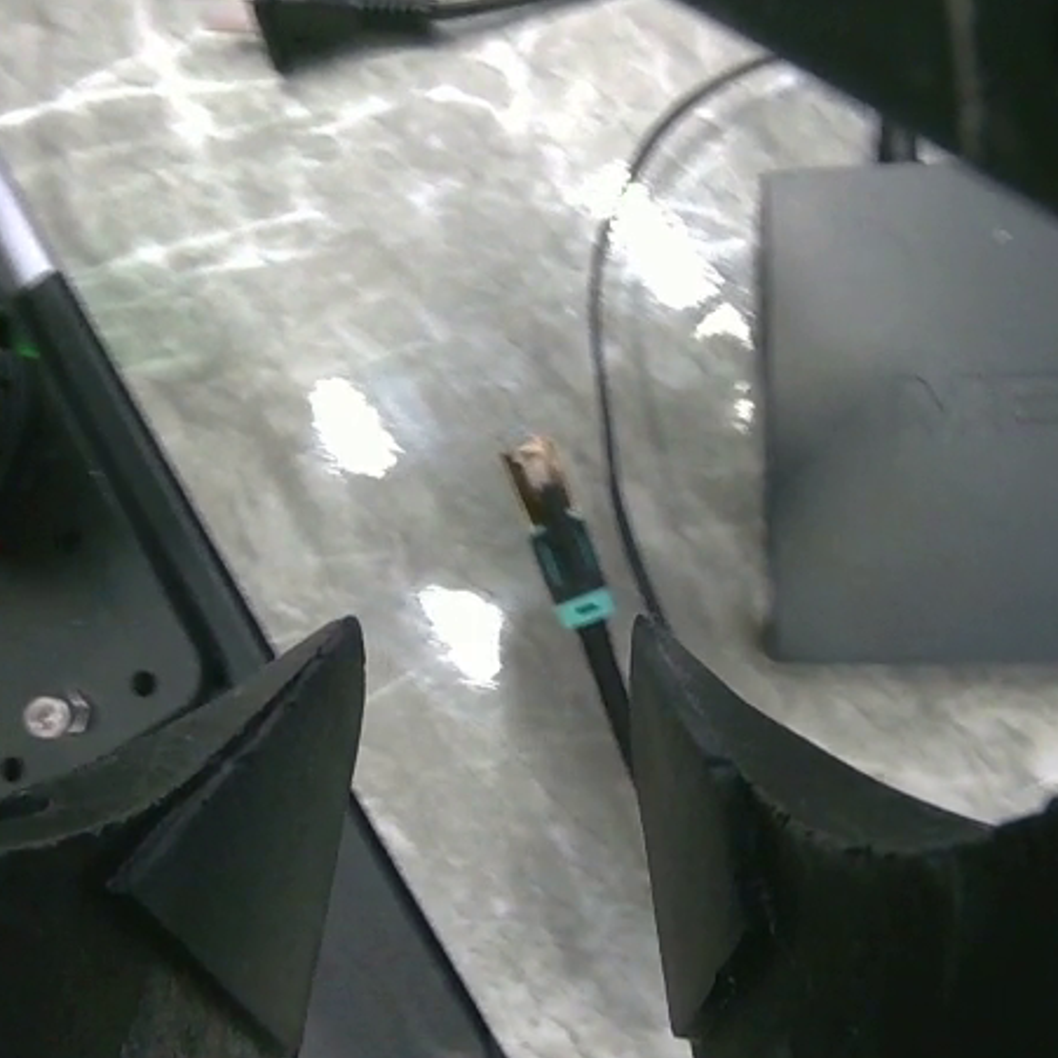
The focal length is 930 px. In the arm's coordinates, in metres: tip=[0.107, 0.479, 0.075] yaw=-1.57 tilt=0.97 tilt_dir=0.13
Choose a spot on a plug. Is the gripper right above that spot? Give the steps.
Plug: pixel (308, 12)
Where the gripper would land: (557, 628)
Error right in the picture ≈ -0.056 m
Error up in the picture ≈ 0.143 m
Picture right, in the arm's axes = (cos(yaw), sin(yaw)) = (cos(-1.57), sin(-1.57)) = (0.001, -1.000)
Picture up, in the arm's axes = (-sin(yaw), cos(yaw)) = (1.000, 0.001)
Move = error right * picture right + error up * picture up = -0.056 * (0.001, -1.000) + 0.143 * (1.000, 0.001) = (0.143, 0.056) m
New position = tip + move = (0.107, 0.479) + (0.143, 0.056) = (0.250, 0.535) m
Distance to move = sqrt(0.143^2 + 0.056^2) = 0.154 m
Lined up (within 0.02 m)? 0.154 >= 0.02, so no
